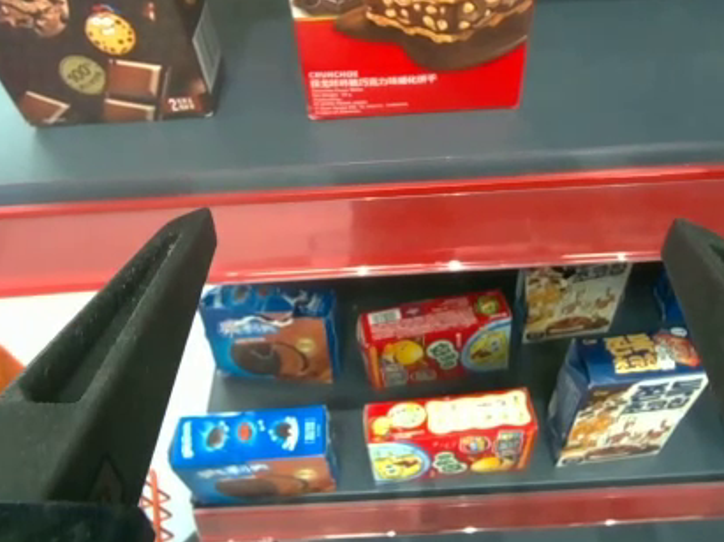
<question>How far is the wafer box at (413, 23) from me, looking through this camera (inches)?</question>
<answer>about 9.4 in</answer>
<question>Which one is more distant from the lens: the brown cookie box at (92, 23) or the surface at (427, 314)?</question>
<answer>the surface at (427, 314)</answer>
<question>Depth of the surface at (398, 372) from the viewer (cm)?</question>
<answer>about 58.0 cm</answer>
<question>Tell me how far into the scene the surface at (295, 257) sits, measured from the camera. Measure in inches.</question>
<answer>about 9.6 in</answer>
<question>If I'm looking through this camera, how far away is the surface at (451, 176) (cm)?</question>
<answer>about 24.3 cm</answer>
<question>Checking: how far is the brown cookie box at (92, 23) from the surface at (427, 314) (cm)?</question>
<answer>about 38.8 cm</answer>
